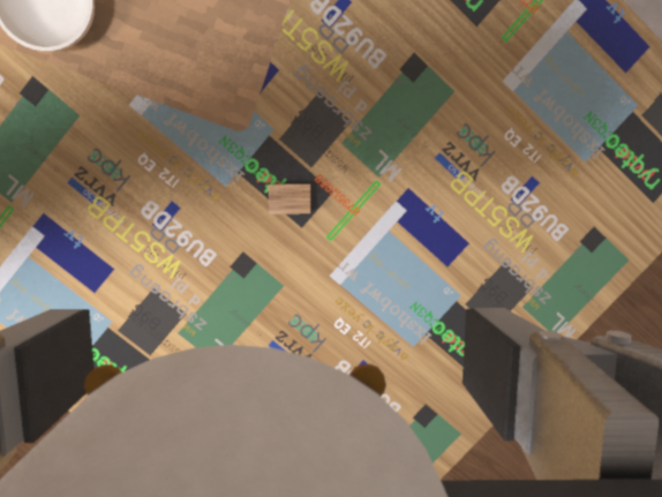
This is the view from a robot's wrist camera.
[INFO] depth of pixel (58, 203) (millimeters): 424
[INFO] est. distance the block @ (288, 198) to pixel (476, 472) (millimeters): 1113
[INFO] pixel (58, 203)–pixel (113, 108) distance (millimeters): 107
